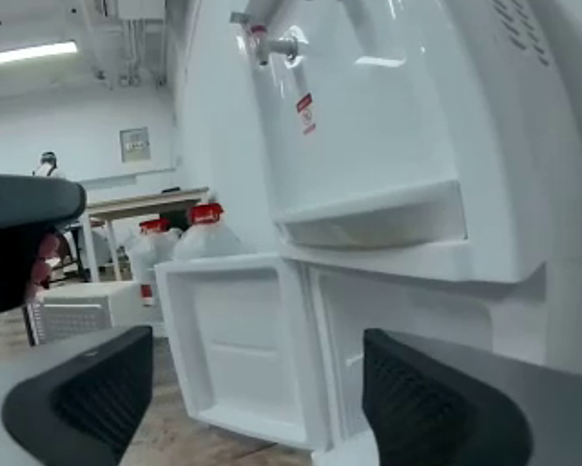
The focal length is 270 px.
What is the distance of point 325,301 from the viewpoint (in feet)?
1.227

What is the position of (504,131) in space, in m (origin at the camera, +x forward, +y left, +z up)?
(0.111, -0.105, 0.045)

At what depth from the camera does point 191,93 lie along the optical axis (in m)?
2.435

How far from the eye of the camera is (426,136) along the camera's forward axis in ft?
0.554

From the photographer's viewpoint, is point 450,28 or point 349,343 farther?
point 349,343

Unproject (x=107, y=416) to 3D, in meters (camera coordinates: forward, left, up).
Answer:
(0.059, 0.048, -0.052)

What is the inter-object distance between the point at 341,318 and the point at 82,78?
5201 mm

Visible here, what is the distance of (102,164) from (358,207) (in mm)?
4656

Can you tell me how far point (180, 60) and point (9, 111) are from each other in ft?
10.419

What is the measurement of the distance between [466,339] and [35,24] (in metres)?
4.751

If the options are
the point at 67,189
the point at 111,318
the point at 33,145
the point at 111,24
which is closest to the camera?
the point at 67,189

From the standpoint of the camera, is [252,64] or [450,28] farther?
[252,64]

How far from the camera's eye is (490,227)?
0.125 meters

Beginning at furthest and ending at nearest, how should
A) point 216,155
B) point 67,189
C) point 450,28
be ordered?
point 216,155
point 67,189
point 450,28

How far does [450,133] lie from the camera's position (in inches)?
5.19

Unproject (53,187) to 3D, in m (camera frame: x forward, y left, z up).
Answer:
(0.135, 0.151, 0.025)

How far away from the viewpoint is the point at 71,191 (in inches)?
5.73

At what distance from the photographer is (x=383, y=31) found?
174 mm

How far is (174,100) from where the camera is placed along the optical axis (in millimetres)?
3703

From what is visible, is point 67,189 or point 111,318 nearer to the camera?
point 67,189

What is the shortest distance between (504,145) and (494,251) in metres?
0.052

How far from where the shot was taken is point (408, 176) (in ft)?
0.632

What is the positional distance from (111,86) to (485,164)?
5.076 meters
